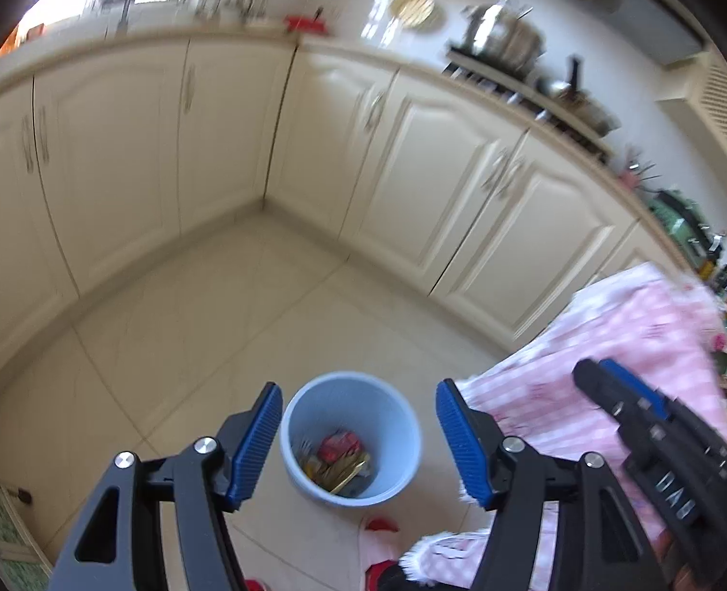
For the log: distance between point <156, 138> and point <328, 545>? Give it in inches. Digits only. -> 44.1
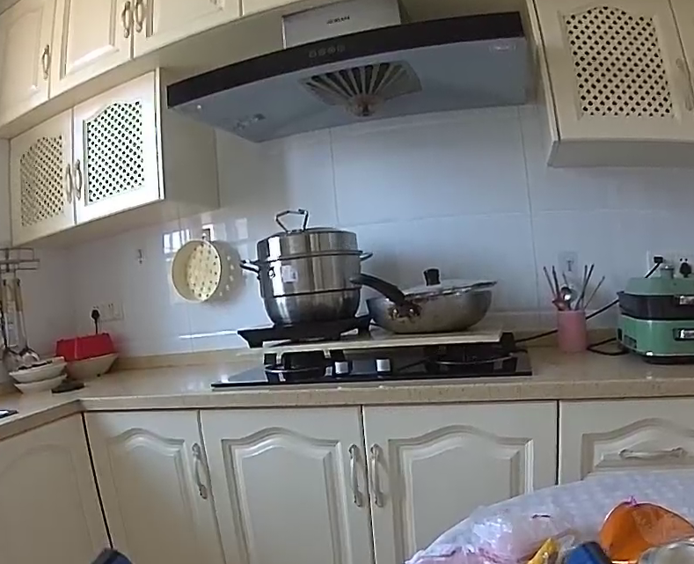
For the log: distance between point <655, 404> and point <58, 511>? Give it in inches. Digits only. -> 57.3
